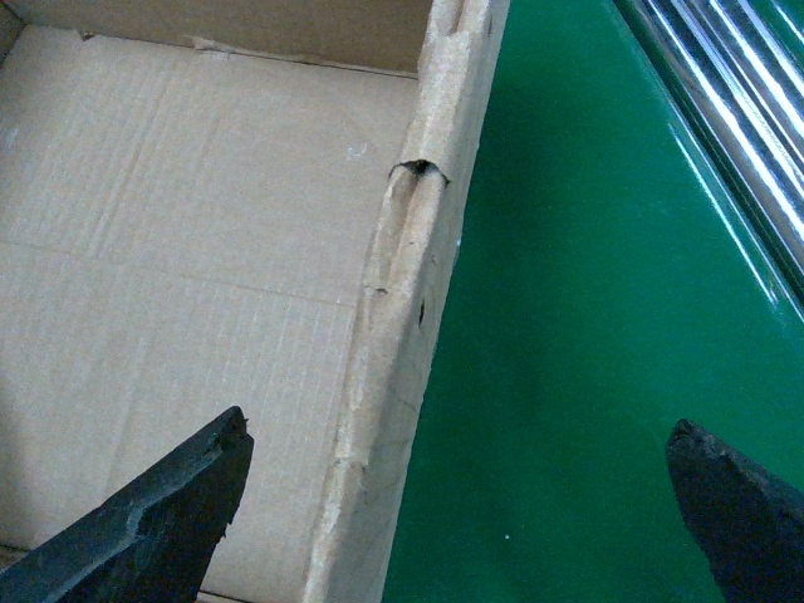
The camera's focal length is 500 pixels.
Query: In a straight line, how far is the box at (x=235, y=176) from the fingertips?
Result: 241 millimetres
